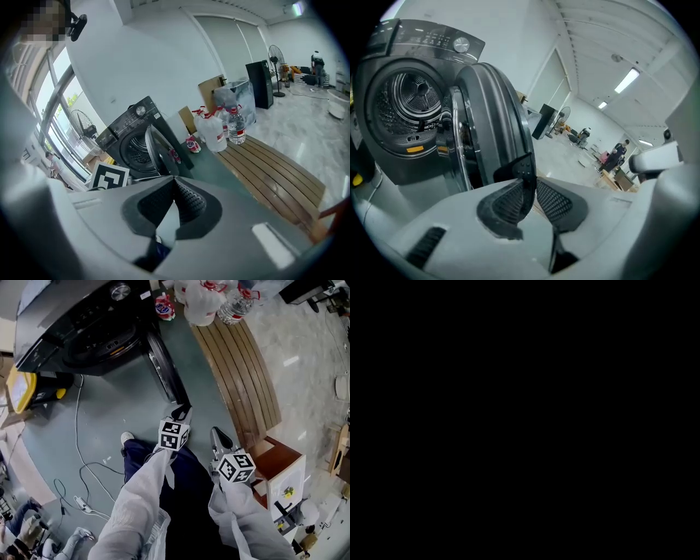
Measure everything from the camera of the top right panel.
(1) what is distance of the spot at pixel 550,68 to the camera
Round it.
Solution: 6 ft
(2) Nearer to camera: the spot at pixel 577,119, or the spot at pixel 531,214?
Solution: The spot at pixel 531,214
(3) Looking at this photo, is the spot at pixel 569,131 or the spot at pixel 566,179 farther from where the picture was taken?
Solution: The spot at pixel 569,131
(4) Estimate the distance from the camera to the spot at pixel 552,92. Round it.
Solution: 9 ft
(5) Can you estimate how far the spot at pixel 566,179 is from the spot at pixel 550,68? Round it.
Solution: 9 ft
